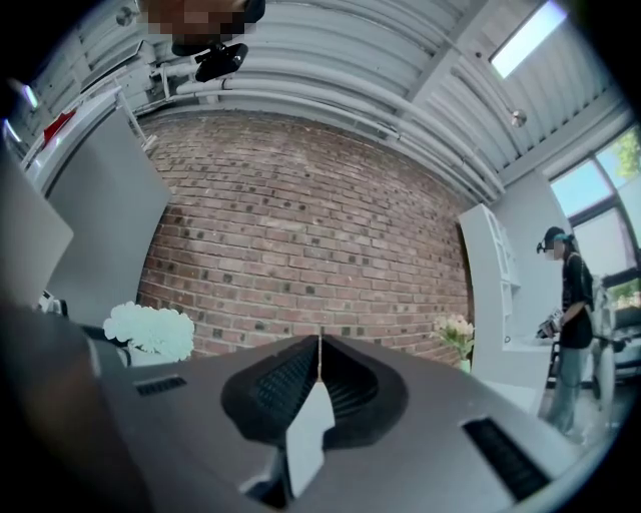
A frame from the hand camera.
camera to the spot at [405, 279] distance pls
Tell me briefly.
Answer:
0.821 meters from the camera.
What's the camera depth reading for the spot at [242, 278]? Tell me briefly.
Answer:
Close to 0.605 meters.
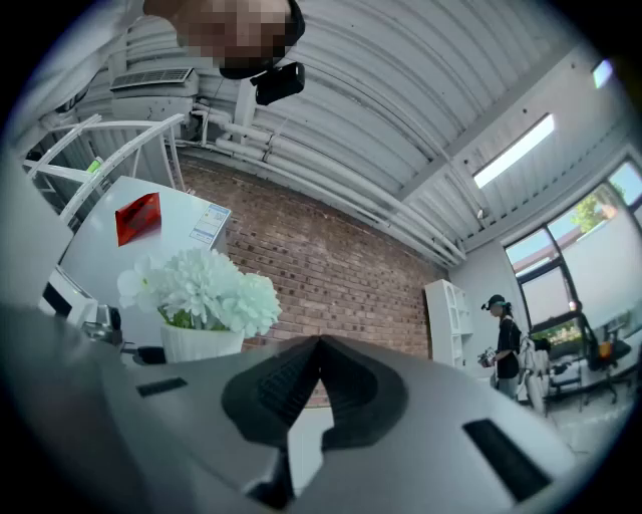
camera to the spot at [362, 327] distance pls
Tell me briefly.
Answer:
1.169 meters from the camera.
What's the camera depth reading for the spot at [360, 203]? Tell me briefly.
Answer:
Close to 1.506 meters.
